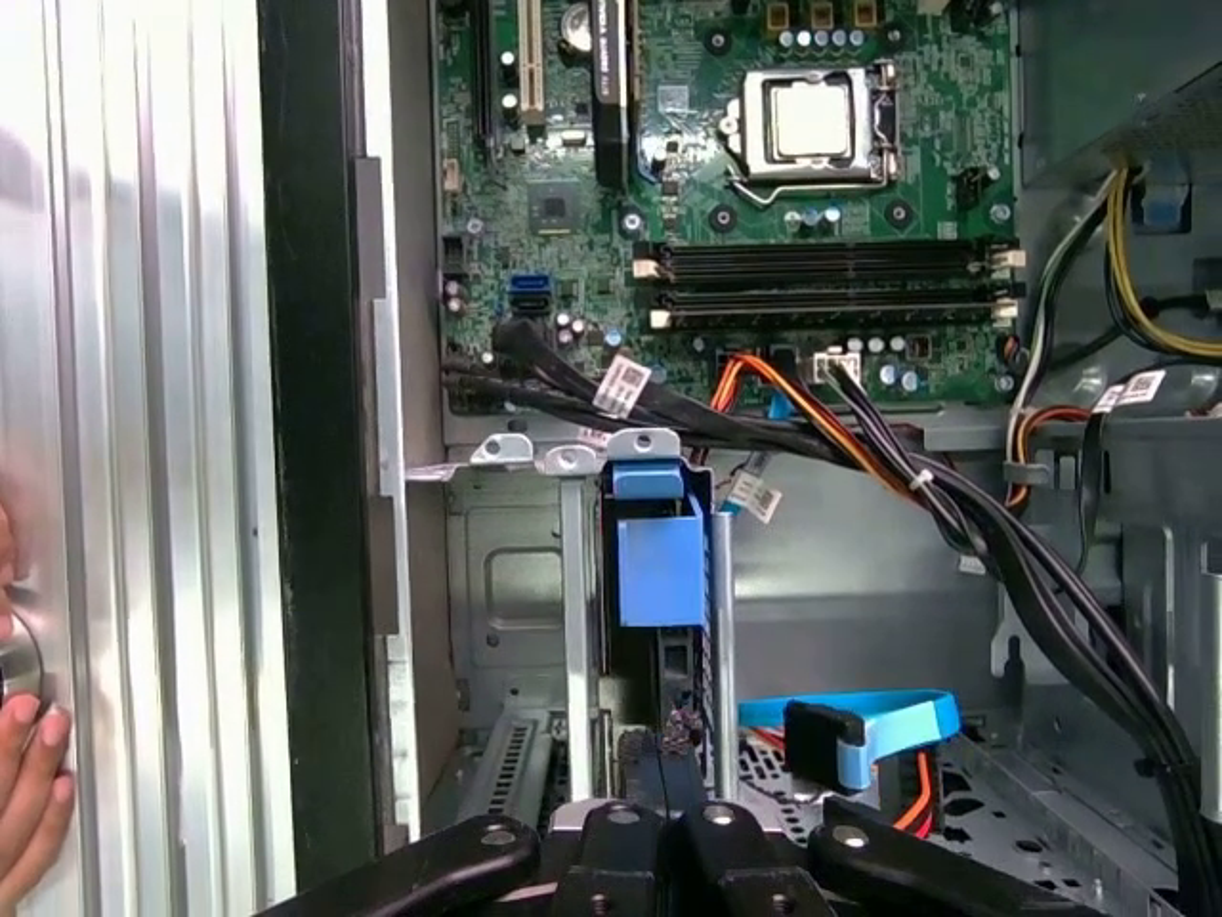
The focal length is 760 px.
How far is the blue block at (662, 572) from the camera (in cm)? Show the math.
Actual size ~ 2.6 cm
Edges: (660, 517), (664, 626)
Apparent size = sqrt((664 - 660)**2 + (626 - 517)**2) = 109 px
Depth = focal length * actual size / apparent size = 760 * 2.6 / 109 = 18.1 cm
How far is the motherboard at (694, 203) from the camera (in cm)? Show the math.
Actual size ~ 24.3 cm
Edges: (442, 203), (1012, 203)
Apparent size = 1012 - 442 = 570 px
Depth = focal length * actual size / apparent size = 760 * 24.3 / 570 = 32.4 cm
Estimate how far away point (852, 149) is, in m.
0.32
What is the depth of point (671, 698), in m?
0.19
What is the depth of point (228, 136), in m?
0.33
